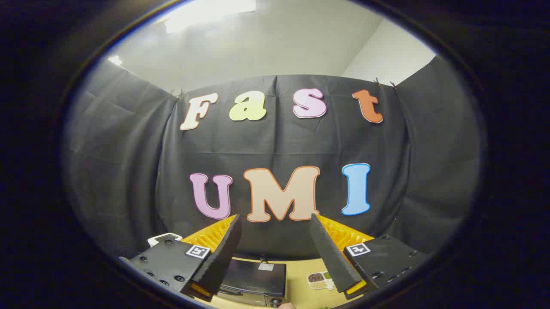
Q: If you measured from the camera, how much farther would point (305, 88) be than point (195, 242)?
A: 0.672 meters
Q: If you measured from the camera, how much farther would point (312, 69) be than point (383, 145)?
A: 0.934 meters
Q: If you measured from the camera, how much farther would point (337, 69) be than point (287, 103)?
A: 0.768 meters
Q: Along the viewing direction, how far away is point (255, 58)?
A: 1.331 meters
